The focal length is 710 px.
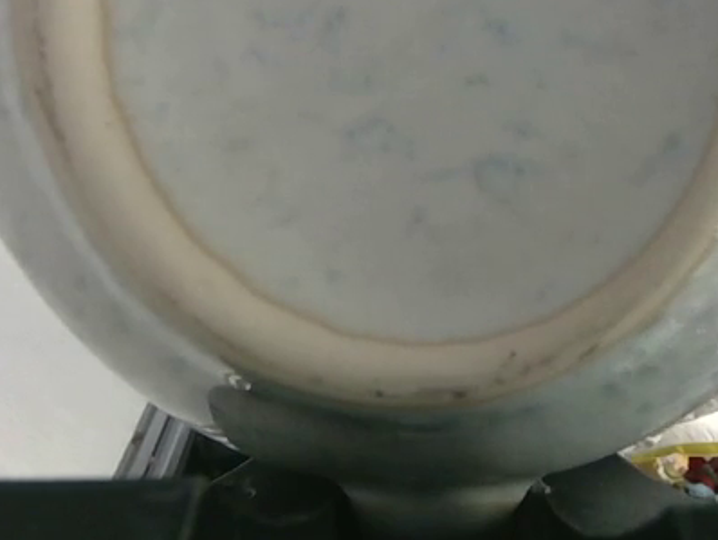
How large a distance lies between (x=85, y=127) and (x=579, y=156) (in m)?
0.052

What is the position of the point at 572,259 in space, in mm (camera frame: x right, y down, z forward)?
(22, -1, 71)

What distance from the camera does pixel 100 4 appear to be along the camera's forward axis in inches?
2.99

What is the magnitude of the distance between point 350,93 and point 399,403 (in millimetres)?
33

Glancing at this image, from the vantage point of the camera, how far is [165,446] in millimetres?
519

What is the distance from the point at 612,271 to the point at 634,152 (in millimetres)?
13

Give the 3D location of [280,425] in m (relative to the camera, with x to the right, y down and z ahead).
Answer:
(-0.008, 0.017, 0.079)

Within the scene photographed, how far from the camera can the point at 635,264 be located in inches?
2.74

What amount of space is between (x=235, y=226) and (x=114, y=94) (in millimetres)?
19

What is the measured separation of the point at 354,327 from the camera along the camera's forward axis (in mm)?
75

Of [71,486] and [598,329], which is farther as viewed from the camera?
[598,329]

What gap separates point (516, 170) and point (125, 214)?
4.2 centimetres

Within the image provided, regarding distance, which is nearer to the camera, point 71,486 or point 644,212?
point 71,486

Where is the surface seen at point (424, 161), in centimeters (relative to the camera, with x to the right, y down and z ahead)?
(0.7, -1.1, 7.4)

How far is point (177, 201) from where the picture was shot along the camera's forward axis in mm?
79

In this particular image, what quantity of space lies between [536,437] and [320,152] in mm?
38

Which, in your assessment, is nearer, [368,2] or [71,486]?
[71,486]

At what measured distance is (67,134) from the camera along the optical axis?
0.077 m

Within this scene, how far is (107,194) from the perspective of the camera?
0.077 m

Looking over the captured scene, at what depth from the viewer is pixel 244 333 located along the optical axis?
0.076 m

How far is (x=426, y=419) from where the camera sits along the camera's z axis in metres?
0.073
